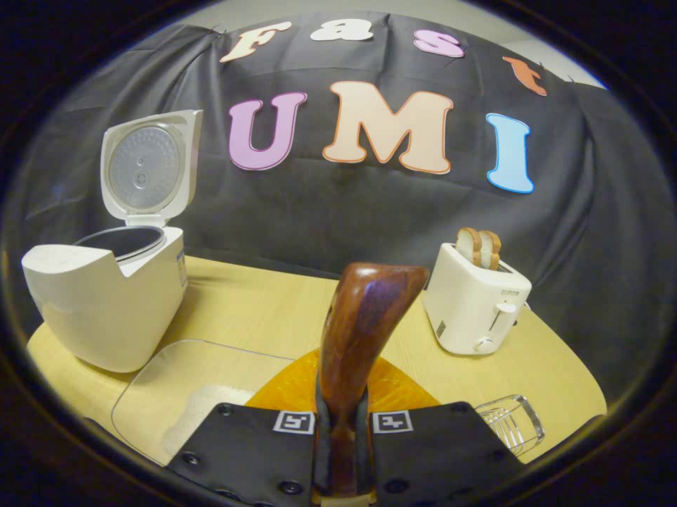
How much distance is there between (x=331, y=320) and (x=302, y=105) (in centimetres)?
72.4

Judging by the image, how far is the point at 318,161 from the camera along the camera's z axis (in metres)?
0.591

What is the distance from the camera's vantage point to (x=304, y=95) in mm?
532

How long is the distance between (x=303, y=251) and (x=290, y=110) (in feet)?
1.668

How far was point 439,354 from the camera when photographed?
319mm

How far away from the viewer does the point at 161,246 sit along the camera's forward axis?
10.17 inches

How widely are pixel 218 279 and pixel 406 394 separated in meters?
0.521

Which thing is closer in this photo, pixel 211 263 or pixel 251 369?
pixel 251 369

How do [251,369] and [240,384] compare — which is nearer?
[240,384]

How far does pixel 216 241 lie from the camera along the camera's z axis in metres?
0.696

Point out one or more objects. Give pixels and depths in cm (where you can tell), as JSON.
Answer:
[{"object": "cooker", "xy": [103, 303]}, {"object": "wooden table", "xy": [264, 309], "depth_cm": 40.6}, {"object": "clear container", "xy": [174, 372]}, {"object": "wire chopstick holder", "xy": [516, 422]}, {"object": "white toaster", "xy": [477, 303], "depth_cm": 28.1}, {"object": "wooden spoon", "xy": [363, 332], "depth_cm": 7.1}]

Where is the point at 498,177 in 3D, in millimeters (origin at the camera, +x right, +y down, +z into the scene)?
(490, -273, 532)

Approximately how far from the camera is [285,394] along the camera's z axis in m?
0.082

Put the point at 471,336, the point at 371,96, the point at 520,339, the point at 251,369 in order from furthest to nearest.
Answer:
the point at 371,96, the point at 520,339, the point at 471,336, the point at 251,369

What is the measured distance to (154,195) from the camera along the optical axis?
318mm

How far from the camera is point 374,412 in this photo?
7.1 cm

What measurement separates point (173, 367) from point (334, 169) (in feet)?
2.052

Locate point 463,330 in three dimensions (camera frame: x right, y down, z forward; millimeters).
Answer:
(199, 138, 299)
